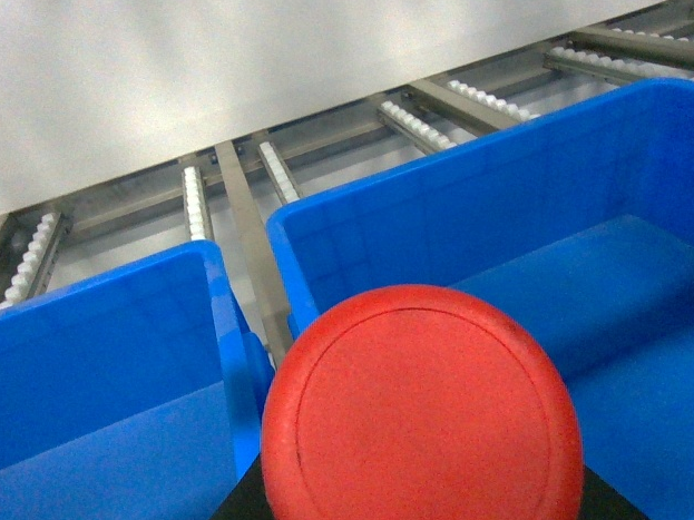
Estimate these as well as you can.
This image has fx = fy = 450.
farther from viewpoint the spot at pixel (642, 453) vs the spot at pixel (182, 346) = the spot at pixel (182, 346)
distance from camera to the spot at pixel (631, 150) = 47 cm
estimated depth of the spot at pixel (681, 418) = 34 cm
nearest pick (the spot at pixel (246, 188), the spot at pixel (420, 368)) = the spot at pixel (420, 368)
